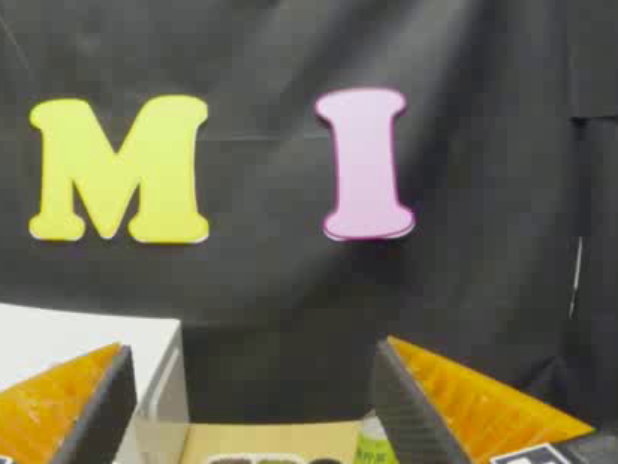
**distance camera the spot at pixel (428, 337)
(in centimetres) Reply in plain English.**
The estimated depth of the spot at pixel (428, 337) from the camera is 92.6 centimeters.

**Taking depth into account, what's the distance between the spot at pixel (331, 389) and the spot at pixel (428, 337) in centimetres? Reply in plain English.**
A string stretched from the spot at pixel (331, 389) to the spot at pixel (428, 337) would measure 22.5 centimeters.

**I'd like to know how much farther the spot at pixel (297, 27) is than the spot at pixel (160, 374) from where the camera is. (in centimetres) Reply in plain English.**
The difference in camera distance, the spot at pixel (297, 27) minus the spot at pixel (160, 374), is 22.8 centimeters.

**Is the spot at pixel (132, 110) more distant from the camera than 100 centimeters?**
nope

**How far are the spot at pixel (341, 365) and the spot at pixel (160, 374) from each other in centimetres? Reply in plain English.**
The spot at pixel (341, 365) and the spot at pixel (160, 374) are 43.3 centimeters apart.

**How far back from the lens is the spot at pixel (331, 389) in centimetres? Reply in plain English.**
The spot at pixel (331, 389) is at a depth of 93.5 centimeters.

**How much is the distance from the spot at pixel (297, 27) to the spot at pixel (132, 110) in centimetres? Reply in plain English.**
The direct distance between the spot at pixel (297, 27) and the spot at pixel (132, 110) works out to 35.6 centimeters.

